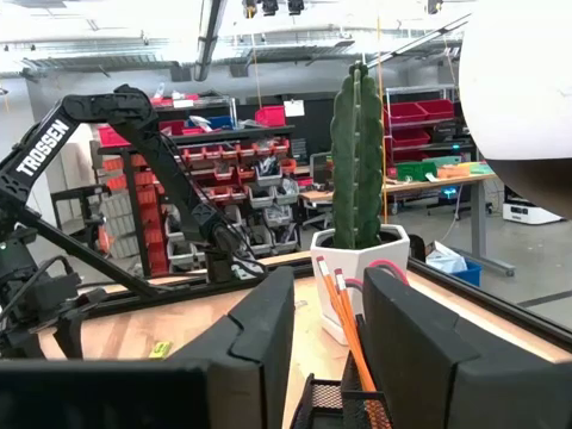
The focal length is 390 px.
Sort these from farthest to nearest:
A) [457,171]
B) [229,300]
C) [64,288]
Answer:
[457,171], [229,300], [64,288]

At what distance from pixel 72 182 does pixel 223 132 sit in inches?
135.30

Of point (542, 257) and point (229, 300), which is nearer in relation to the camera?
point (229, 300)

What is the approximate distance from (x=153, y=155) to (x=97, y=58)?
5.402 meters

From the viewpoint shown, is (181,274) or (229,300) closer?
(229,300)

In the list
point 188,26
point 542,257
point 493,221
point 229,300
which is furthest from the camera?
point 188,26

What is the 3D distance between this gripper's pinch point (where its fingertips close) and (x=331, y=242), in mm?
454

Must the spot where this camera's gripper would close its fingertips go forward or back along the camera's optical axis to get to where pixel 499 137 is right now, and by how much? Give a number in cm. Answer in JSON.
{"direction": "forward", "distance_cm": 11.4}

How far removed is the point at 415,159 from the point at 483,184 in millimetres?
2213

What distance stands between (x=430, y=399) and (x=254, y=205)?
91.71 inches

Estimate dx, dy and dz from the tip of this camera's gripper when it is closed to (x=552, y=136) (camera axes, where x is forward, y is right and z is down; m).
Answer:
(0.082, 0.122, -0.058)

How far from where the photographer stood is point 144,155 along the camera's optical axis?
2.171ft

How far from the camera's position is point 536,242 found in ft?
11.310

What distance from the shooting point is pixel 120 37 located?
4.897 meters

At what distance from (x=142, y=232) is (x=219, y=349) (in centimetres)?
271.4

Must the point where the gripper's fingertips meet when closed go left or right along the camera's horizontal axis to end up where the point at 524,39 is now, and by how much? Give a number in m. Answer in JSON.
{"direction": "right", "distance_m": 0.111}

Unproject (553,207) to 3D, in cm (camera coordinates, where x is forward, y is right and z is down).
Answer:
(22.0, 15.5, -0.4)

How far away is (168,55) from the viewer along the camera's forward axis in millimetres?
5216

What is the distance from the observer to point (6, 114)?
4.996 metres

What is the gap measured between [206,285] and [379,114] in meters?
0.467

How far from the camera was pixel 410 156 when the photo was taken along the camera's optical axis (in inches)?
201.21

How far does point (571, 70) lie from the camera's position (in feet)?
0.577

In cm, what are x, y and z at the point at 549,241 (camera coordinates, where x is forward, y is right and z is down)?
(344.4, 239.6, 24.4)

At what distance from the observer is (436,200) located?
5066mm

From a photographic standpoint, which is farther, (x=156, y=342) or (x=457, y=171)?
(x=457, y=171)

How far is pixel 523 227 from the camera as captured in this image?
3.991 meters

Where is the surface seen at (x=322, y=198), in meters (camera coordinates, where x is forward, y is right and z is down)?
(2.547, 0.239, -0.105)
